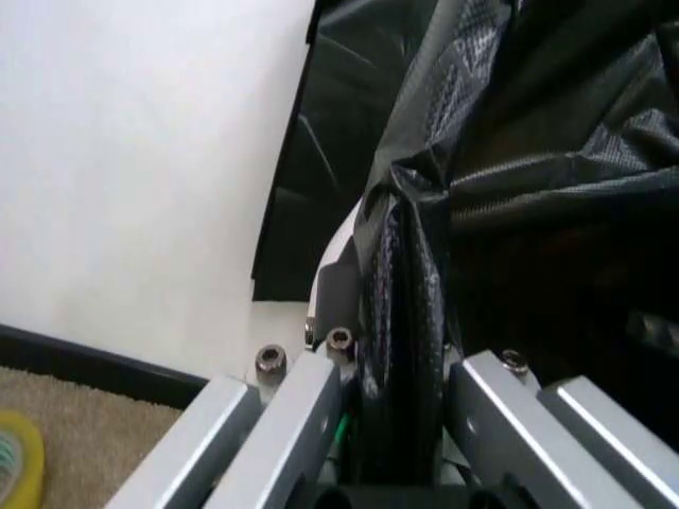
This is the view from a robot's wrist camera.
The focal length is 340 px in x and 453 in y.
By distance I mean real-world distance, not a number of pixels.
Operator: need distance the point at 117,111 to the point at 236,111
No need to be exact.
Robot: About 5 in
Operator: Where along the depth axis is the point at 236,111, counting from the camera? No need to be exact.
Robot: About 15 in
Operator: If you measured straight from the point at 242,285 to the point at 24,424 with a ruler, what would you get? No need to be exact.
Robot: About 10 in
Operator: Tell me the distance between the point at 290,76 and the point at 425,365. No need to be exact.
Robot: About 13 in
